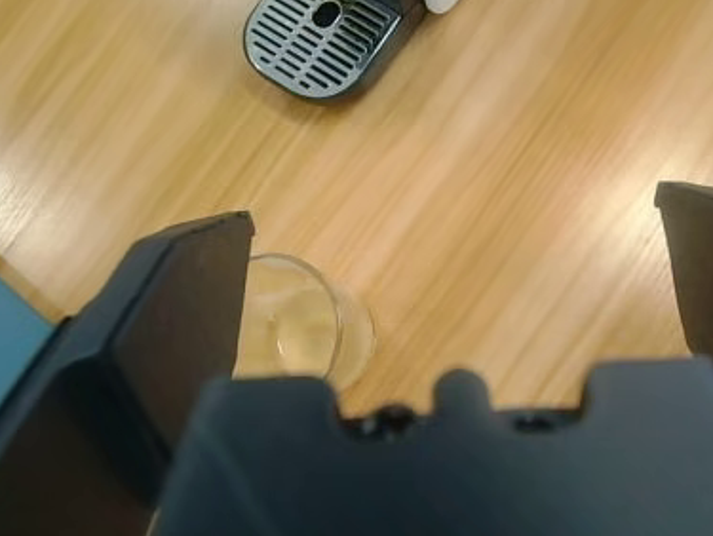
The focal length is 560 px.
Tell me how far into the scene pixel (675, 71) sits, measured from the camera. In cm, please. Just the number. 30.9
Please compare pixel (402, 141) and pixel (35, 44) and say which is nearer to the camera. pixel (402, 141)
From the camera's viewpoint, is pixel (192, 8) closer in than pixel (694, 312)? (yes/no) No
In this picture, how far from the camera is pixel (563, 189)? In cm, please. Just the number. 31.7
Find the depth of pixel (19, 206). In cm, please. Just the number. 41.1
